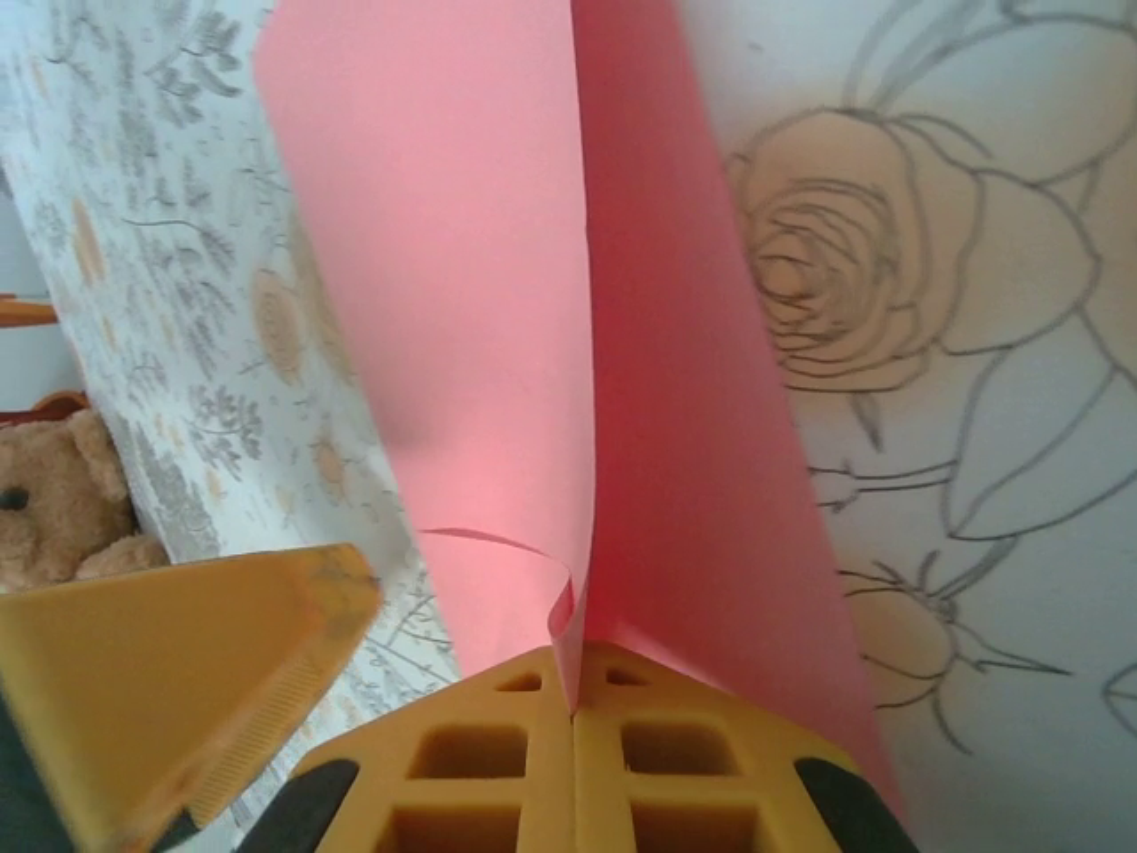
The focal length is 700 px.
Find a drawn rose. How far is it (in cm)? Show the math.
Pixel: (894, 253)
Opposite edges: (755, 281), (1045, 191)
Span in the image = sqrt((1045 - 755)^2 + (281 - 191)^2) = 304 px
True span ≈ 2.5 cm
Depth = focal length * true span / span in the image = 700 * 2.5 / 304 = 5.8 cm
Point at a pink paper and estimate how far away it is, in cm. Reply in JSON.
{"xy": [429, 116], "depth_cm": 10.2}
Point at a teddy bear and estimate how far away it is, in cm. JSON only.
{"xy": [68, 528], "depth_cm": 47.5}
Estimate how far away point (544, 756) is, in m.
0.07
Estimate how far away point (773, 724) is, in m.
0.07
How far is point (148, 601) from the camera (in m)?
0.10
